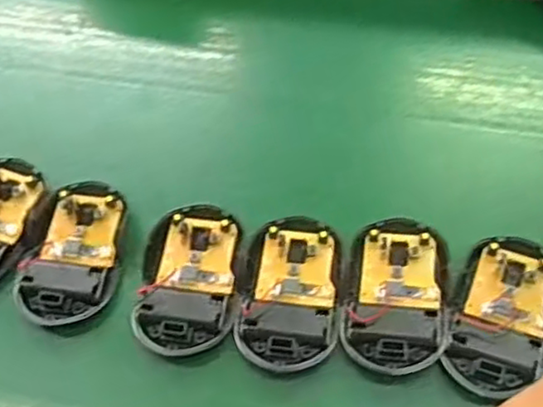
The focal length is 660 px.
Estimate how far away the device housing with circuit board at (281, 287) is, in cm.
38.6
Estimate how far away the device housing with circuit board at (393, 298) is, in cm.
38.2
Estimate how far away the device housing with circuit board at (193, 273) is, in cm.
38.8
